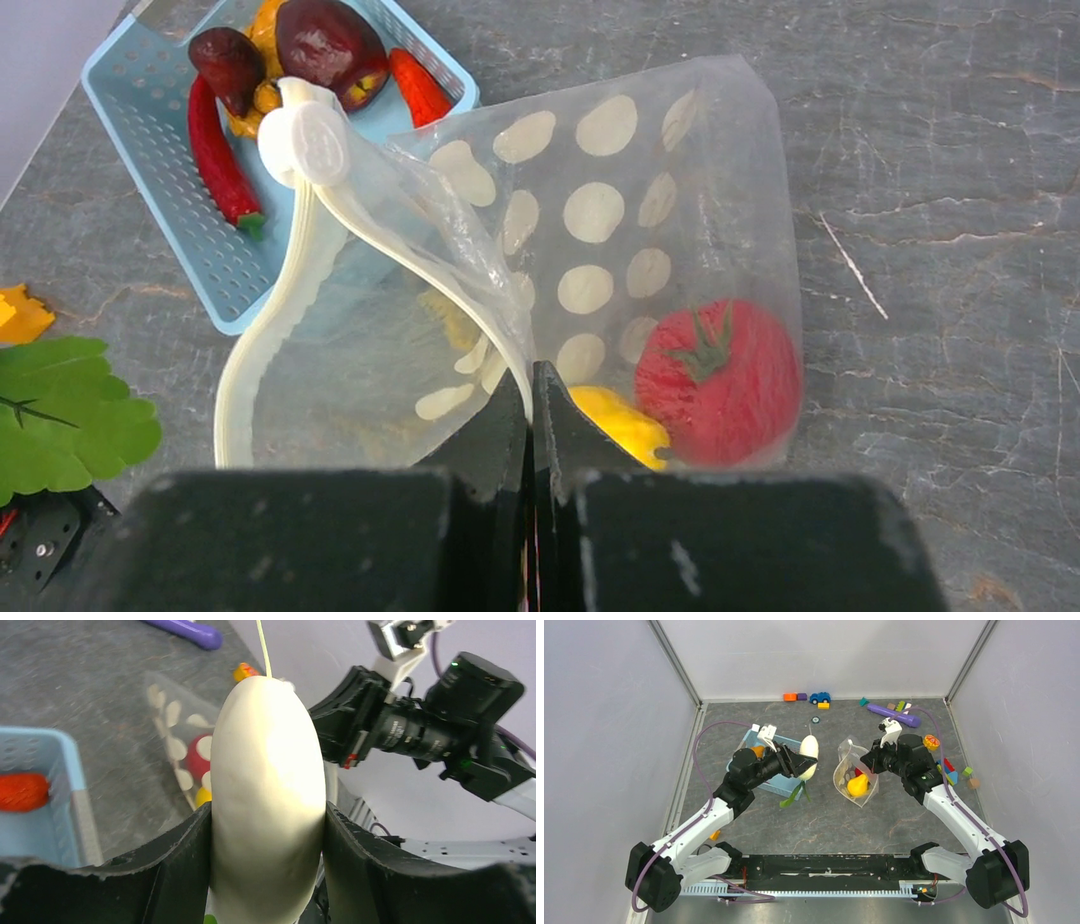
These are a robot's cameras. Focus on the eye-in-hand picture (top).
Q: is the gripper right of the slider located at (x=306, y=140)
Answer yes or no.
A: Yes.
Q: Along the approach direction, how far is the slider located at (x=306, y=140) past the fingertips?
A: 1.3 cm.
